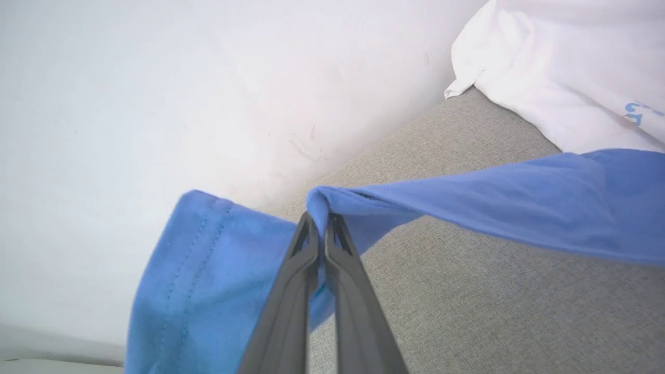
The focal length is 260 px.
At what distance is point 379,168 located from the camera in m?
0.32

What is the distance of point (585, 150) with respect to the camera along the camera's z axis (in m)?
0.21

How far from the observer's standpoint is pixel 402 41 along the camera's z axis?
1.271 ft

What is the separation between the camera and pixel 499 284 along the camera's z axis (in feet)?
0.59

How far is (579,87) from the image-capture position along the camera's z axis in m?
0.24

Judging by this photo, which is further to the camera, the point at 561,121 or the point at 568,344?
the point at 561,121

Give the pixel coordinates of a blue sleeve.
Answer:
(467, 203)

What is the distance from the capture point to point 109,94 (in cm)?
31.6

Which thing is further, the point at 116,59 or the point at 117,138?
the point at 117,138

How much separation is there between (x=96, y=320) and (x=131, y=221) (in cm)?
38.7

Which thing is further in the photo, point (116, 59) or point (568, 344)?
point (116, 59)

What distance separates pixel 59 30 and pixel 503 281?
1.607 feet

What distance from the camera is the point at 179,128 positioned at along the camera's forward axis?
1.223ft

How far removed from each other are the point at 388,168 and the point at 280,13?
237mm

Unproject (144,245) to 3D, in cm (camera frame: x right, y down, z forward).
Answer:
(-36.4, 12.6, 49.6)

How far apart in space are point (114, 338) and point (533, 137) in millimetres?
1031

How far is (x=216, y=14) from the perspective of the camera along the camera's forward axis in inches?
11.73

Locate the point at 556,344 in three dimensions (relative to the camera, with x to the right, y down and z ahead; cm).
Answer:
(13.8, 9.9, 14.8)
